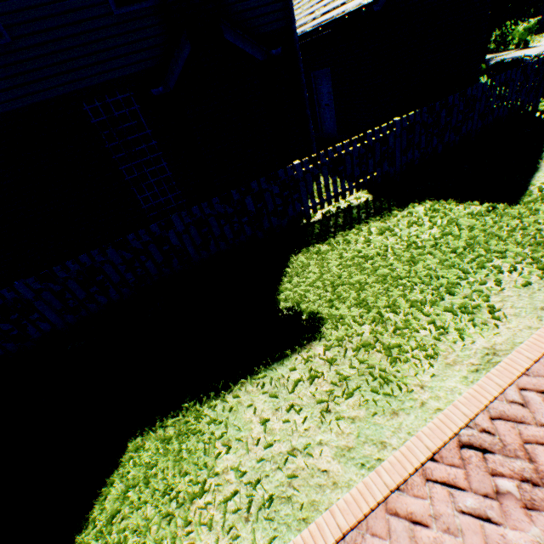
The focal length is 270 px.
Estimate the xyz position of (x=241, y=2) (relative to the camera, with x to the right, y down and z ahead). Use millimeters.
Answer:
(-705, -6290, 6359)

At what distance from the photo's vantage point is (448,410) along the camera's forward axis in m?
2.62

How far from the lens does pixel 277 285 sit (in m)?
4.59

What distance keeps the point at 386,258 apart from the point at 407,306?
115cm

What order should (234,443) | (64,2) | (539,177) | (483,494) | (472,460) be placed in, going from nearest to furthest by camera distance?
(483,494) < (472,460) < (234,443) < (64,2) < (539,177)

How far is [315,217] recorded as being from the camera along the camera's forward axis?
20.9 ft

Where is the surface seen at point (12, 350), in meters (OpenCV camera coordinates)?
(-4.55, 1.38, 4.77)

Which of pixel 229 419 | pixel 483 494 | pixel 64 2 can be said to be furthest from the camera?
pixel 64 2

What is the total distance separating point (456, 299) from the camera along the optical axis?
144 inches

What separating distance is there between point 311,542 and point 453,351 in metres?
2.37

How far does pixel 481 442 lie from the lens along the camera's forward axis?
240 centimetres

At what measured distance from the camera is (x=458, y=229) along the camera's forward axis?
15.8 ft

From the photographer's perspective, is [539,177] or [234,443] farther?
[539,177]

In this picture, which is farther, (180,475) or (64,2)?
(64,2)

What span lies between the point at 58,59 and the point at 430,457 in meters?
8.83

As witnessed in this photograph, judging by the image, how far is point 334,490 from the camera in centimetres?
242

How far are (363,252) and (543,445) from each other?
10.8 ft

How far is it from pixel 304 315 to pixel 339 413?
4.64 ft

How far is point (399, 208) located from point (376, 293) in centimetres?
285

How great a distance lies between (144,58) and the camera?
6.07m

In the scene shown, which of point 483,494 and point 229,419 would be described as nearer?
point 483,494

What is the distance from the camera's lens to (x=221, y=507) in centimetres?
249

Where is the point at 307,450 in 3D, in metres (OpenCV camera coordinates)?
(0.35, 1.77, 2.71)
